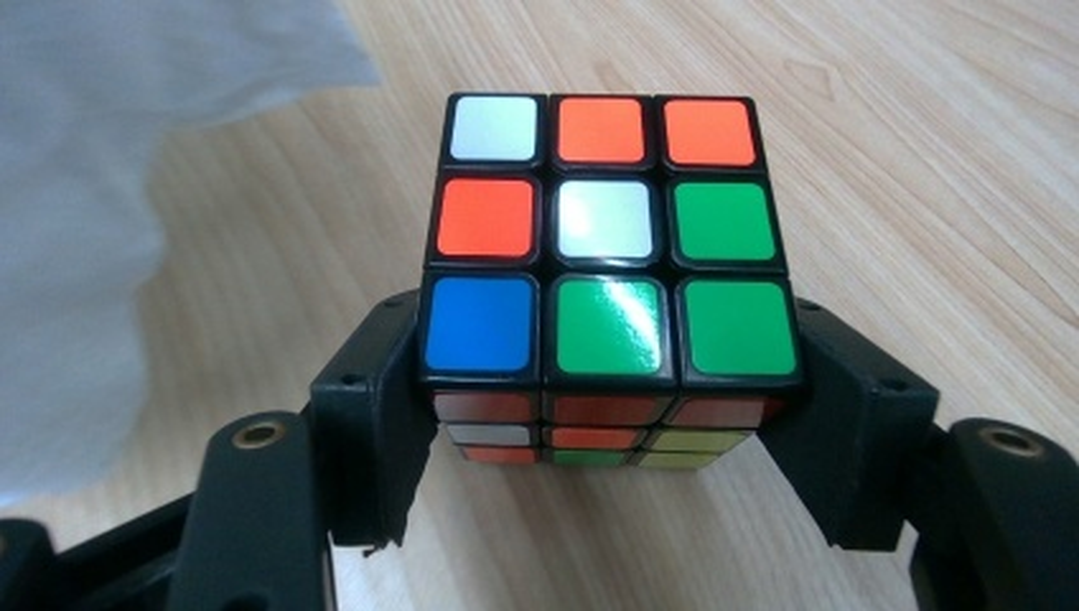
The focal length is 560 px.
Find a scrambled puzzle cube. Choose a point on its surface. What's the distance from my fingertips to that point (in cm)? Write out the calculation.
Where the fingertips would meet: at (582, 337), depth ~ 11.2 cm
Scrambled puzzle cube: at (609, 332), depth ~ 7.1 cm
Ahead = object depth - fingertip depth = 7.1 - 11.2 = -4.1 cm
Right of the fingertips ~ 0.0 cm
Down from the fingertips ~ -0.3 cm
Total distance = sqrt(ahead**2 + right**2 + down**2) = sqrt((-4.1)**2 + 0.0**2 + (-0.3)**2) = 4.1 cm
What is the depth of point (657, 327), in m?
0.071
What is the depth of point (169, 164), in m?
0.173
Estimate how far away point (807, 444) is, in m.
0.071
